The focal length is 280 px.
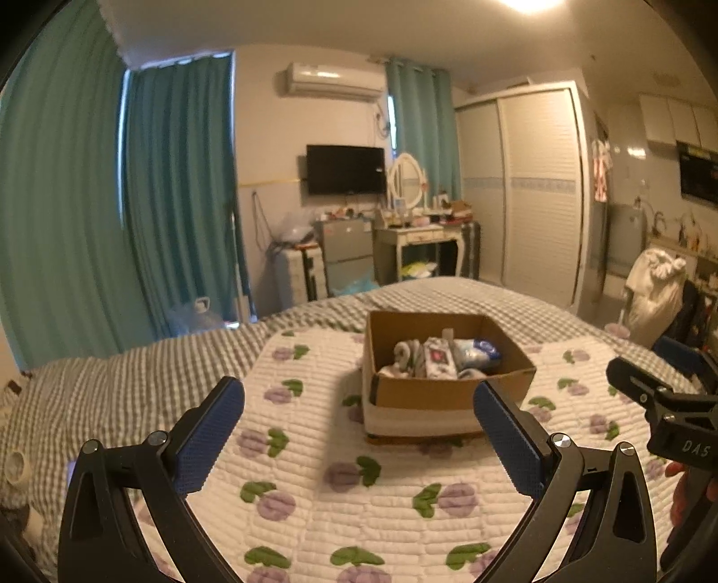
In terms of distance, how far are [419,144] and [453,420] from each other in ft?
8.893

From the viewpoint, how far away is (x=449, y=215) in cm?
238.1

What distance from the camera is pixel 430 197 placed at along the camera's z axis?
2.572 m

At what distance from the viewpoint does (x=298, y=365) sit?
0.474 metres

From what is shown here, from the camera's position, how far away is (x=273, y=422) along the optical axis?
0.353 metres

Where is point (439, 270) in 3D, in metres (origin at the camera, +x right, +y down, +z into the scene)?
(0.848, -0.316, 2.731)

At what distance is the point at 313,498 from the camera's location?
0.862 feet

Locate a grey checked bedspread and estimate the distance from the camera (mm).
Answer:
(135, 372), 435 mm

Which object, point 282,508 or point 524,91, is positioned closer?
point 282,508

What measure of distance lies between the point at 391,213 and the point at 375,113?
1.013 meters

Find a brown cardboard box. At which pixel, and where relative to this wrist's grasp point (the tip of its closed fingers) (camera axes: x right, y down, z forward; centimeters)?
(431, 395), offset (8.2, 6.8, 15.2)

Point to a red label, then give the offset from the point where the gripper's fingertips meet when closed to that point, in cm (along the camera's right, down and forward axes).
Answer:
[438,361], offset (10.8, 4.4, 21.6)

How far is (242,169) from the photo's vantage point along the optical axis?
184.7 centimetres

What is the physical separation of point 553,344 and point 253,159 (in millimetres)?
2199

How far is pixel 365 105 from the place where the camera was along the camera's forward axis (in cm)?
209.2

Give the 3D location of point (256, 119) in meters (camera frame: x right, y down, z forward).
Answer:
(-0.796, -1.452, 1.756)

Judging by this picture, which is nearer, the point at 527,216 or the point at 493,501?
the point at 493,501

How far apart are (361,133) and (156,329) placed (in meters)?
2.399

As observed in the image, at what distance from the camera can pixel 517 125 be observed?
71.94 inches

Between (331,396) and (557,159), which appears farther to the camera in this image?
(557,159)
